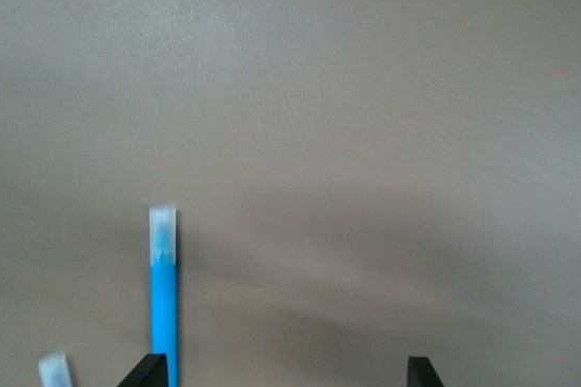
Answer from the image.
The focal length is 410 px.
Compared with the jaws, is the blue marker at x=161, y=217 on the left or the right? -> left
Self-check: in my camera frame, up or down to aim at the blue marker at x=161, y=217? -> up
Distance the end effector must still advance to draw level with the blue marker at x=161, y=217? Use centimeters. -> 9.3
